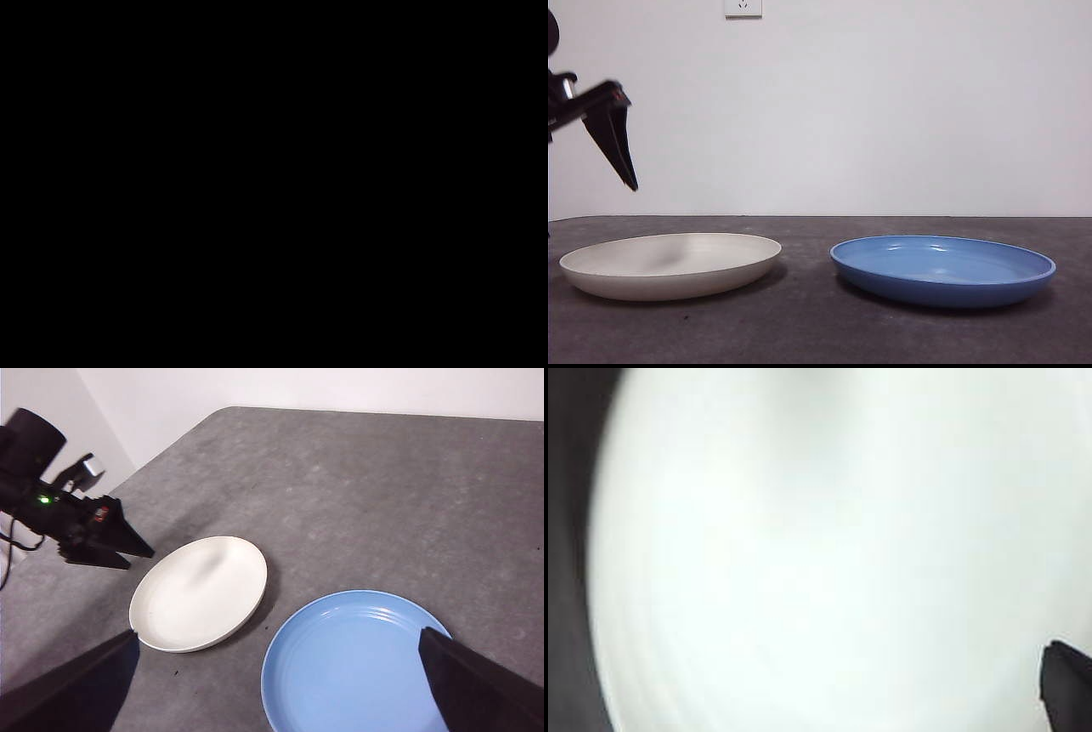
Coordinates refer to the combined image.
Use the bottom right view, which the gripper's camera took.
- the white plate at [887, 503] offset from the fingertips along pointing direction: 9.7 cm
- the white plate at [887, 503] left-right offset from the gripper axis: 3.3 cm to the right
